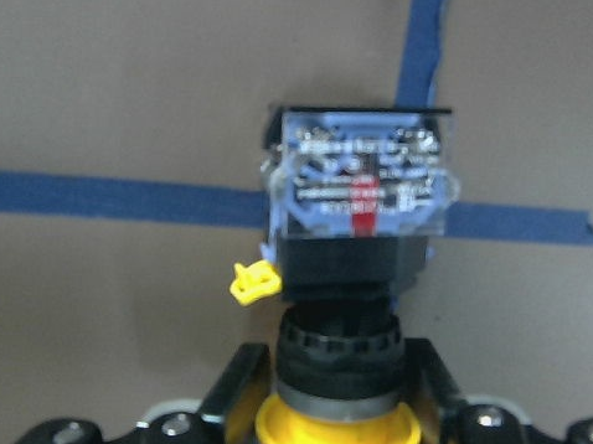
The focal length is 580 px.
At what distance from the camera does the spot at pixel (x=516, y=284) appear?
~6.2 inches

What is the Euclidean distance between the cap at (x=339, y=437) and the block at (x=360, y=185)?
~2.1 inches

Need the farther of the spot at pixel (x=393, y=70) and the block at (x=360, y=185) from the camera.
the spot at pixel (x=393, y=70)

What depth would a depth sensor at the camera report for the spot at pixel (x=512, y=385)?
~6.6 inches

Judging from the image, how far is the spot at pixel (x=197, y=120) from the spot at pixel (x=512, y=385)?
~4.6 inches

Could you estimate how far the cap at (x=339, y=437) is from the camera?
~4.8 inches

Compute the depth of the spot at pixel (x=197, y=120) in camera coordinates.
~5.2 inches

In this picture, how far from the camera is the spot at pixel (x=378, y=259)?
~4.6 inches

